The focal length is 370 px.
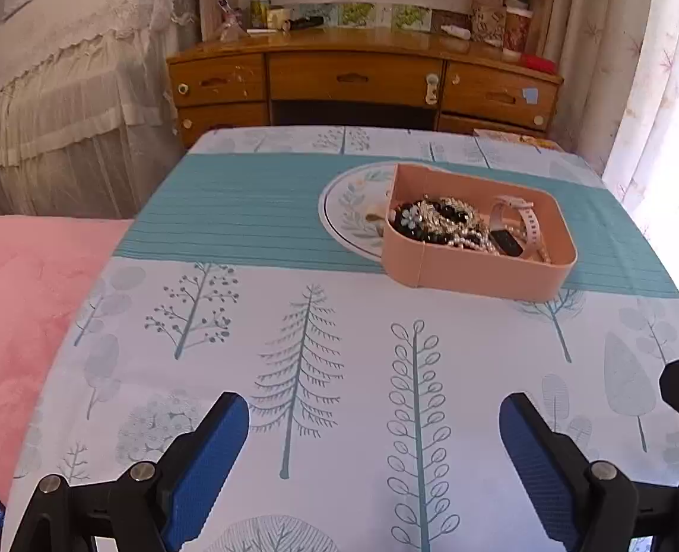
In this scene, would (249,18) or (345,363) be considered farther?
(249,18)

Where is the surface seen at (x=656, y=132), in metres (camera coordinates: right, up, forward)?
(0.564, 0.274, 0.436)

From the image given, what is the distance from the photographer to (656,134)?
0.438m

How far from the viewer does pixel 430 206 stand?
0.362m

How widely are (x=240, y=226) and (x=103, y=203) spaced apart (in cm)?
120.6

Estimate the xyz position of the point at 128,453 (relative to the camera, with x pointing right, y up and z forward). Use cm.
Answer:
(-15.4, -12.2, 20.5)

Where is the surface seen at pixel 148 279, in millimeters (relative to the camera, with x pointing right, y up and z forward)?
(-189, -1, 325)

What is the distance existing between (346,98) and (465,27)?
0.694 m

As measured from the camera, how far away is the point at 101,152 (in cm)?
104.5

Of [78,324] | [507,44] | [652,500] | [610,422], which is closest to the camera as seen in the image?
[652,500]

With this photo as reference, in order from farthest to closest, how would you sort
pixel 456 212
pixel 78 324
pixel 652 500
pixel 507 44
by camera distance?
1. pixel 507 44
2. pixel 456 212
3. pixel 78 324
4. pixel 652 500

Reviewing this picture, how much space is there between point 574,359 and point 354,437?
7.46 inches

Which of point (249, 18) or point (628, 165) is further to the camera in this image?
point (249, 18)

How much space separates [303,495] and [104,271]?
305mm

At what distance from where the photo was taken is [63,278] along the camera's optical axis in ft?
1.658

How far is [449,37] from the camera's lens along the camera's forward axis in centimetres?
109.7

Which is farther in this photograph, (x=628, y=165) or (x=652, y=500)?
(x=628, y=165)

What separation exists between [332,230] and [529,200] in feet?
0.713

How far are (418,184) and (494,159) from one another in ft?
0.642

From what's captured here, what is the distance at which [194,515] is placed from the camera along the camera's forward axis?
0.230 feet

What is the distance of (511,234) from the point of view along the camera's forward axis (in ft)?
1.170

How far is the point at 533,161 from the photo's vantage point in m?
0.492

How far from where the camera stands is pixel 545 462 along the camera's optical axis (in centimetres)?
7.1
